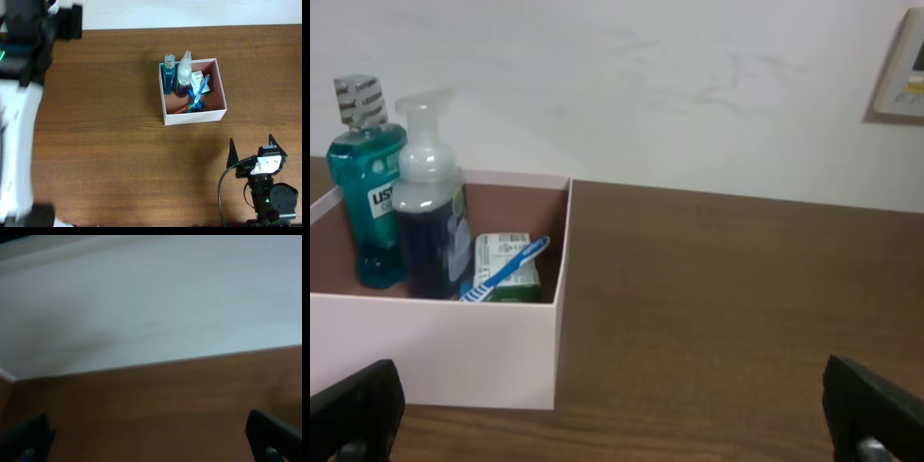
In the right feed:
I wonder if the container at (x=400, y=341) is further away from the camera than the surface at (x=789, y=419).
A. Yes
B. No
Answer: B.
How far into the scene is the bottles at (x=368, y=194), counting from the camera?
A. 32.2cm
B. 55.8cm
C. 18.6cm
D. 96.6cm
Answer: A.
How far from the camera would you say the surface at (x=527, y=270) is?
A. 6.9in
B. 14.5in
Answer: B.
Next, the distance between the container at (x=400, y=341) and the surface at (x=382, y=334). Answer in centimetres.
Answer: 1.1cm
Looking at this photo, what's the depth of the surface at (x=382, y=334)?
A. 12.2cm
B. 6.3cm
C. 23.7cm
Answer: C.
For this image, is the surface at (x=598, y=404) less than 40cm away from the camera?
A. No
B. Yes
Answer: B.
